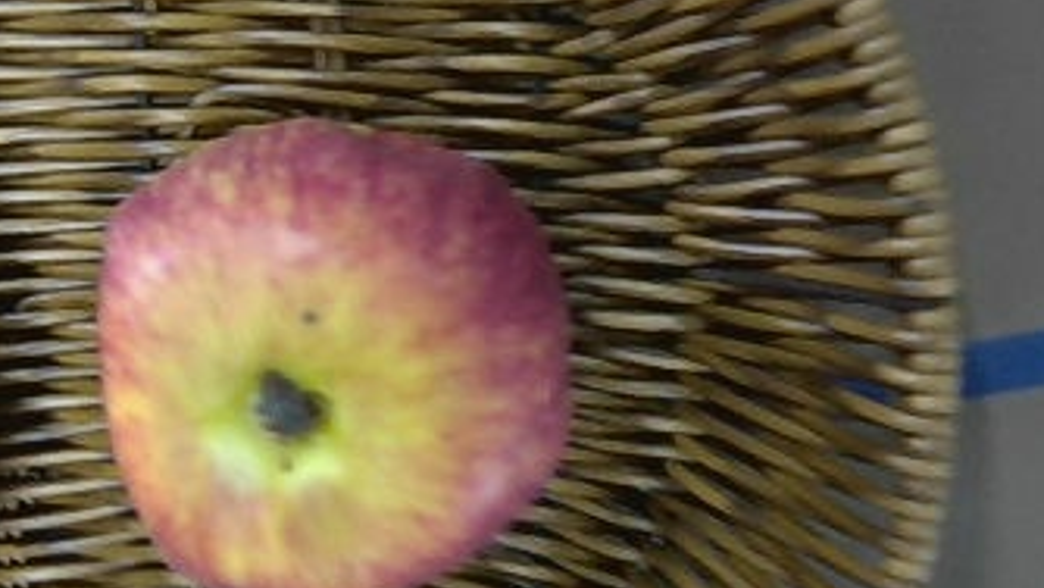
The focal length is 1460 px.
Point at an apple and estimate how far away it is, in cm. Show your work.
Pixel: (336, 308)
Edges: (101, 362), (567, 362)
Apparent size = 567 − 101 = 466 px
True size ≈ 7.0 cm
Distance = focal length × true size / apparent size = 1460 × 7.0 / 466 = 21.9 cm
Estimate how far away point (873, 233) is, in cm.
23.5
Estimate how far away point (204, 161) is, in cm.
21.4
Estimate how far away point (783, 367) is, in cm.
25.0
